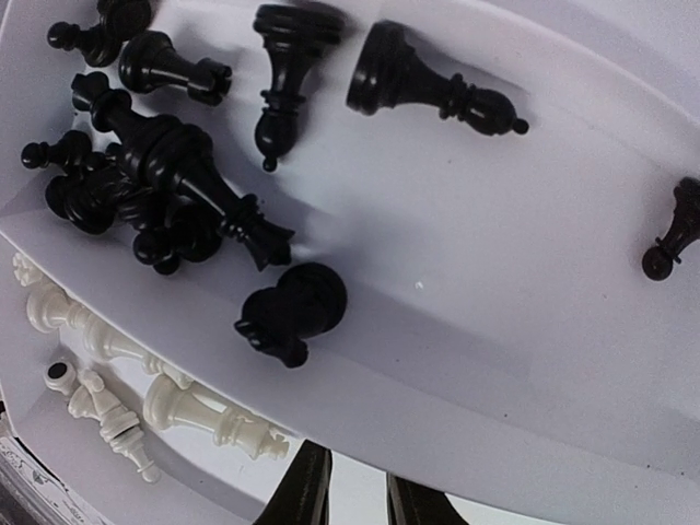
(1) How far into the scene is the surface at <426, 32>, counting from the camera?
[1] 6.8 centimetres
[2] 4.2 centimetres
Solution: [1]
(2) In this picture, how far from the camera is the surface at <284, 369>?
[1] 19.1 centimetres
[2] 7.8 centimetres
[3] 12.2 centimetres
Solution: [2]
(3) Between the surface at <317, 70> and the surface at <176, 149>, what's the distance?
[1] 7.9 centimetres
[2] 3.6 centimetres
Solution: [2]
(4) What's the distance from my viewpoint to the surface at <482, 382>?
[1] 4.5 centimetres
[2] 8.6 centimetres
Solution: [2]
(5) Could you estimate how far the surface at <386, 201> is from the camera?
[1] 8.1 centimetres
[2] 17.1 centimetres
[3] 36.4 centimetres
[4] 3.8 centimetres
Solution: [1]
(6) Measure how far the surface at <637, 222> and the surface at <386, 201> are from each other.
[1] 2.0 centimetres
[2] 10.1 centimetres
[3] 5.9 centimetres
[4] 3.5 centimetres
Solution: [3]
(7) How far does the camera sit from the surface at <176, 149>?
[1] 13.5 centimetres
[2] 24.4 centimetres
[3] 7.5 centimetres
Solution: [3]
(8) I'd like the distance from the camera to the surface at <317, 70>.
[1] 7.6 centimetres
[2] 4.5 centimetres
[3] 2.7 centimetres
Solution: [1]
